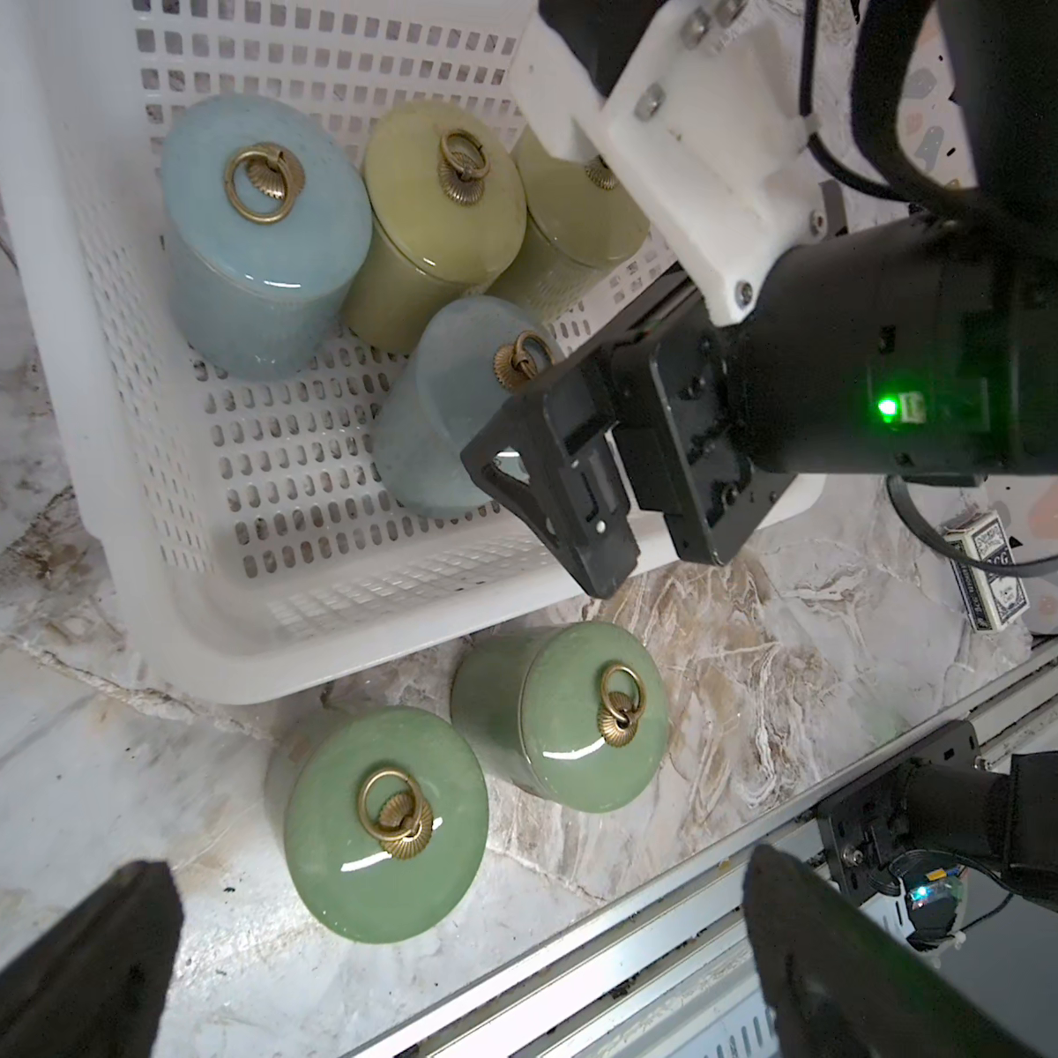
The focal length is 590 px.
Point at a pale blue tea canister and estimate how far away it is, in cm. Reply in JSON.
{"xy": [269, 211], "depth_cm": 21.6}
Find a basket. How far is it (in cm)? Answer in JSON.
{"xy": [280, 578], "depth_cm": 29.6}
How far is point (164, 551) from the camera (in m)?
0.199
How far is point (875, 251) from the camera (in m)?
0.133
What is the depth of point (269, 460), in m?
0.303
